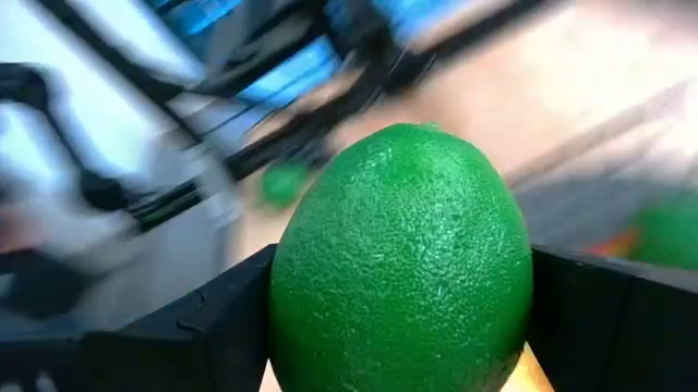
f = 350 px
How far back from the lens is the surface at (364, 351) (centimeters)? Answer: 7.0 cm.
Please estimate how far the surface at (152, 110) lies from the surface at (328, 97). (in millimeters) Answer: roughly 323 mm
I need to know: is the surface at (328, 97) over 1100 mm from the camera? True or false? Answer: false
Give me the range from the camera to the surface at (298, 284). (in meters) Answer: Depth: 0.077 m.
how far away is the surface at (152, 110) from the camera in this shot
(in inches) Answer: About 22.7 in from the camera.
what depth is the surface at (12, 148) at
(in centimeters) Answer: 214.0 cm from the camera.
